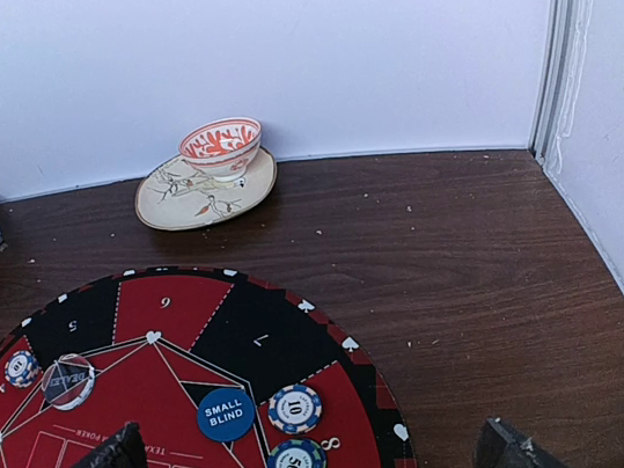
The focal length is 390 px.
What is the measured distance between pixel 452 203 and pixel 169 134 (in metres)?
0.421

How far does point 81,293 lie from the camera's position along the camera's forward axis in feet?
1.335

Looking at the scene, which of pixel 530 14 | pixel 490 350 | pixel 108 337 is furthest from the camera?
pixel 530 14

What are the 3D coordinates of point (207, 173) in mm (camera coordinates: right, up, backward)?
(-136, 80, -500)

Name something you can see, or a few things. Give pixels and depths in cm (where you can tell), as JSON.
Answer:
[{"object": "blue disc", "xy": [225, 414], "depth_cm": 28.7}, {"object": "clear round puck", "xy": [68, 381]}]

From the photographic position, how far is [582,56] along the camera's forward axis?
1.375 ft

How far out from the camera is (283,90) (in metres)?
0.526

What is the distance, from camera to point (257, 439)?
27.2 centimetres

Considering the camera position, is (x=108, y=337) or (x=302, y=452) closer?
(x=302, y=452)

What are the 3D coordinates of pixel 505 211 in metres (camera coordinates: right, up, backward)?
(0.237, 0.029, -0.443)

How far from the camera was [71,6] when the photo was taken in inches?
16.44

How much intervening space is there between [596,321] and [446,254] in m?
0.177

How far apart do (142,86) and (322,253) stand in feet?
1.186

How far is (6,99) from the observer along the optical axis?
0.496 metres

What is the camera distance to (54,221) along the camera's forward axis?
1.751ft

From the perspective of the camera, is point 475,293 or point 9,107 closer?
point 475,293

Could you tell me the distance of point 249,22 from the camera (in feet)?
1.512

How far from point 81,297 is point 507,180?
1.851ft
